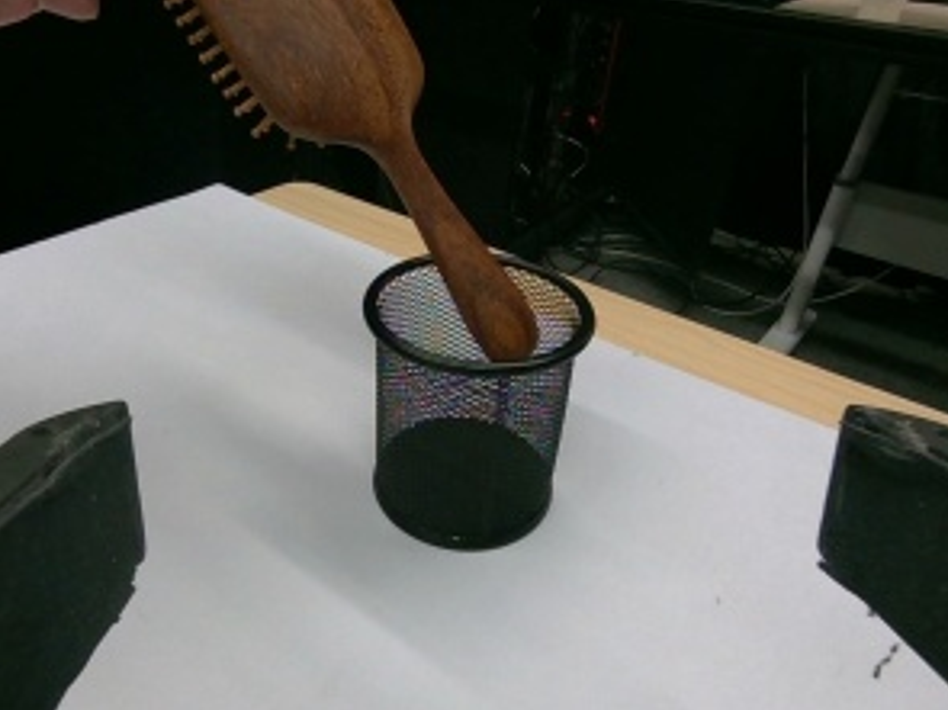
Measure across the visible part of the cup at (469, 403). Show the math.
Actual span ~ 7.3 cm
Opposite edges: (377, 403), (563, 403)
Span in pixels = 563 - 377 = 186 px
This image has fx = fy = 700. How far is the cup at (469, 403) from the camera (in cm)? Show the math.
Depth = focal length * actual span / span in pixels = 700 * 7.3 / 186 = 27.5 cm
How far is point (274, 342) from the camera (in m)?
0.42
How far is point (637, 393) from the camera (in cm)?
39.2
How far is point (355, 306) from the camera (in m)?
0.46
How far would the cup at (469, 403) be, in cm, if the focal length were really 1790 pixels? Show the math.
Depth = focal length * actual span / span in pixels = 1790 * 7.3 / 186 = 70.3 cm
